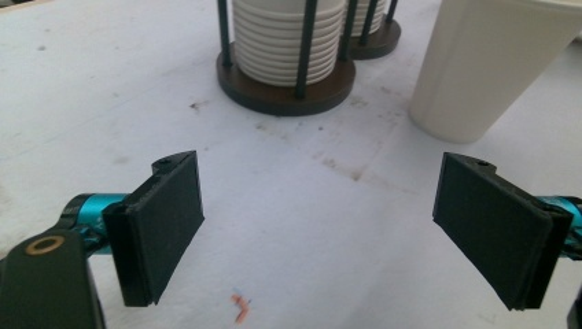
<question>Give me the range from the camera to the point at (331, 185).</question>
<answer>16.7cm</answer>
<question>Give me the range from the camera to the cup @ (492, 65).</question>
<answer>15.4cm</answer>
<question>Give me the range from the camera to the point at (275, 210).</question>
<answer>15.4cm</answer>
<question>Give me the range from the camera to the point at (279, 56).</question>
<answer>19.4cm</answer>
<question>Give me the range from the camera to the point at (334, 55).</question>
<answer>21.9cm</answer>
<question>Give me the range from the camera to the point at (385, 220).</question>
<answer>15.4cm</answer>
